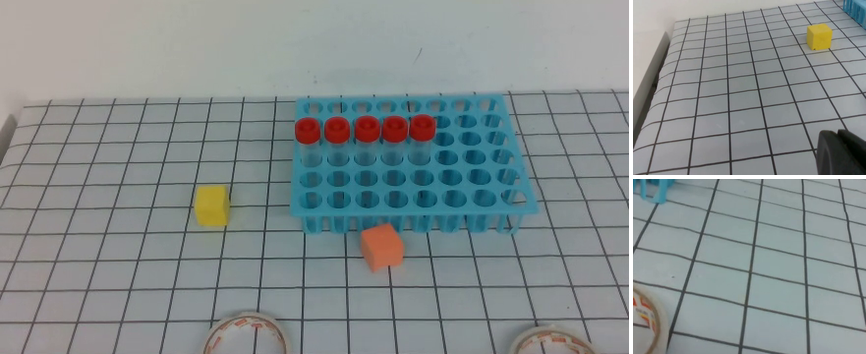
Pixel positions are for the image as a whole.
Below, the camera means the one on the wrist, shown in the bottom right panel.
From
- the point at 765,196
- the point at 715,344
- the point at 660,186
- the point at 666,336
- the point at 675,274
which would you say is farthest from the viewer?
the point at 765,196

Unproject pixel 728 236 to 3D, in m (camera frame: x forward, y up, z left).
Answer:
(0.369, 0.027, 0.020)

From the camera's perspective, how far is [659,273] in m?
0.311

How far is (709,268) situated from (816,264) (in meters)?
0.101

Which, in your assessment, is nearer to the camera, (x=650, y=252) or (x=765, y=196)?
(x=650, y=252)

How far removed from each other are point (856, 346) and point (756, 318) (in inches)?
3.04

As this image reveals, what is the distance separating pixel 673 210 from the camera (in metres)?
0.382

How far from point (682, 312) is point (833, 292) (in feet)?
0.432

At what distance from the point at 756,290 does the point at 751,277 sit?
0.052ft

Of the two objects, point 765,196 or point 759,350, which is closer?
point 759,350

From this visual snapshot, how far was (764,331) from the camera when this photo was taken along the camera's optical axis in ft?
0.947

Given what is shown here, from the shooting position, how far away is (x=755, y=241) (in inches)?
14.69

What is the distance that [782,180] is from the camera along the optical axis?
48.2cm

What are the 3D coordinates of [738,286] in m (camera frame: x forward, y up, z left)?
(0.320, -0.016, 0.009)

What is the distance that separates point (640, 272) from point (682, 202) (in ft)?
0.368

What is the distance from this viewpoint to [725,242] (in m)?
0.362

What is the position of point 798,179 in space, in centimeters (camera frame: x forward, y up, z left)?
(49.3, 10.5, -6.0)

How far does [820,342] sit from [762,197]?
0.653 feet

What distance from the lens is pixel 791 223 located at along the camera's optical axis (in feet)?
1.354

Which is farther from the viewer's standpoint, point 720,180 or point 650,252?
point 720,180

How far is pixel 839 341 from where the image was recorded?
29.9 cm

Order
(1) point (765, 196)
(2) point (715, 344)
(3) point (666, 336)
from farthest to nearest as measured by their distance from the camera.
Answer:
(1) point (765, 196)
(2) point (715, 344)
(3) point (666, 336)

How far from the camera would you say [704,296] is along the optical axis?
0.303 metres
